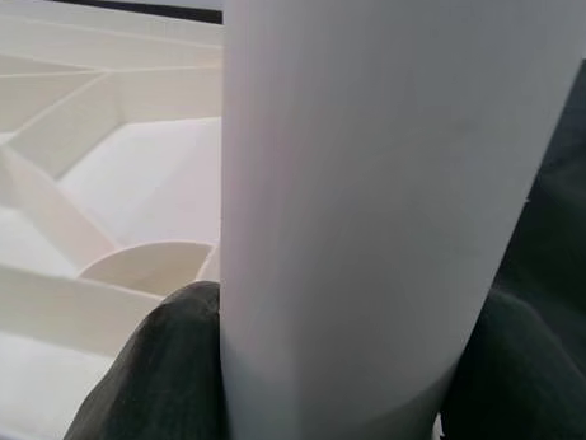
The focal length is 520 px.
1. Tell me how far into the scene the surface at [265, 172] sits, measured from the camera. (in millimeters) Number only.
57
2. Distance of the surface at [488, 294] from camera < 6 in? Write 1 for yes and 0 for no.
1
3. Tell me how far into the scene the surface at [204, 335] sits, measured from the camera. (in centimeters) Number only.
6.8
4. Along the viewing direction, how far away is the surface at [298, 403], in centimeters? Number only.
6.4
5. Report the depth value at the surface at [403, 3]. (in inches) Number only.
2.0
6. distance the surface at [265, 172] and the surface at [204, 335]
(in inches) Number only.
1.0
